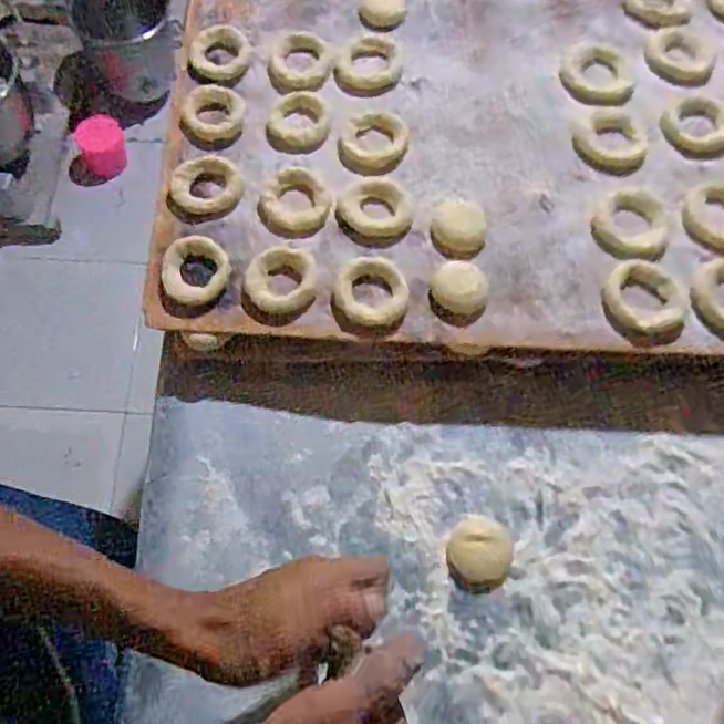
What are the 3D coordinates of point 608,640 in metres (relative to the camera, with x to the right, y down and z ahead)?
(0.175, 0.202, 0.518)

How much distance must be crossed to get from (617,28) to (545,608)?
563mm

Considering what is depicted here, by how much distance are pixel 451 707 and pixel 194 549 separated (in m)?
0.215

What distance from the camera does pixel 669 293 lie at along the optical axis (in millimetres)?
565

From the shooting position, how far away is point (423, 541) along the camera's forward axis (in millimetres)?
523

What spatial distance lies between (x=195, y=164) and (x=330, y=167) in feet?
0.402

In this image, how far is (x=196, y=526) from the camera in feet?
1.630

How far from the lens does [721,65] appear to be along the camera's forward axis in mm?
665

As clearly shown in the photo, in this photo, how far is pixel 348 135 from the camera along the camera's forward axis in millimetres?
579

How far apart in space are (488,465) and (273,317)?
0.214m

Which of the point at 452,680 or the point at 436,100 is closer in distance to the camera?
the point at 452,680

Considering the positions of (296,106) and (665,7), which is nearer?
(296,106)

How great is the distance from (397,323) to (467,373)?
0.079 meters

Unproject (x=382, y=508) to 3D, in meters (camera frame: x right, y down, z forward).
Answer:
(0.012, 0.116, 0.530)

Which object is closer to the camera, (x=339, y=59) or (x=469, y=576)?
(x=469, y=576)

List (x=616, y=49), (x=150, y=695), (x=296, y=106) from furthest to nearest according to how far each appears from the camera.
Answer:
1. (x=616, y=49)
2. (x=296, y=106)
3. (x=150, y=695)

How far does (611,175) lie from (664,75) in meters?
0.134

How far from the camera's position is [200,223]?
535mm

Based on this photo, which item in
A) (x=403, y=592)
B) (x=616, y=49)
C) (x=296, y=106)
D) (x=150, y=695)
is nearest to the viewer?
(x=150, y=695)

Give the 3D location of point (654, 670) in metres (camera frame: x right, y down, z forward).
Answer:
(0.204, 0.220, 0.515)

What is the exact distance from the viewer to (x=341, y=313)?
522mm

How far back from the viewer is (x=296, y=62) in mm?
602

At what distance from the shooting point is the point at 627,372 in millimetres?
567
